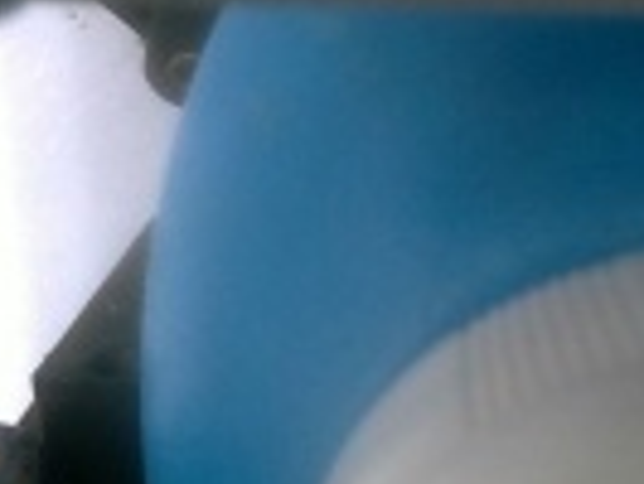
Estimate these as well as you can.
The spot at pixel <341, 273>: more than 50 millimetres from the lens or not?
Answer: Yes
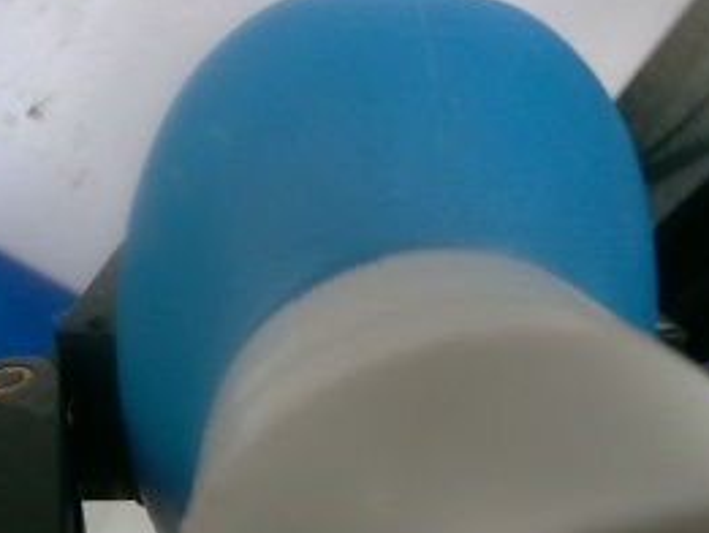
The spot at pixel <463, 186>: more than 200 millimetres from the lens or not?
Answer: No
